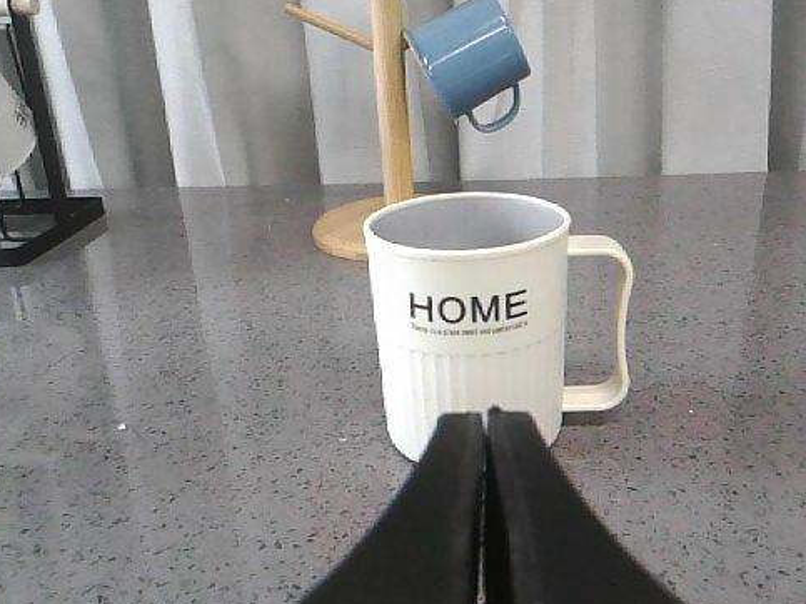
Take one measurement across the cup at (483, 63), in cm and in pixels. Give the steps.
Actual size ≈ 6.5 cm
Endpoints: (434, 89), (519, 46)
Apparent size = √((519 − 434)² + (89 − 46)²) = 95 px
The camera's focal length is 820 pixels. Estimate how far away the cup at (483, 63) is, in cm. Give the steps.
Distance = focal length × actual size ÷ apparent size = 820 × 6.5 ÷ 95 = 56.1 cm
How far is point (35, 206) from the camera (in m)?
0.68
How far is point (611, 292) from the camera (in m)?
0.49
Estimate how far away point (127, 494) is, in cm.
32.5
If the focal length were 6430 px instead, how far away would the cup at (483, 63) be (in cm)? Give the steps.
Distance = focal length × actual size ÷ apparent size = 6430 × 6.5 ÷ 95 = 439.9 cm
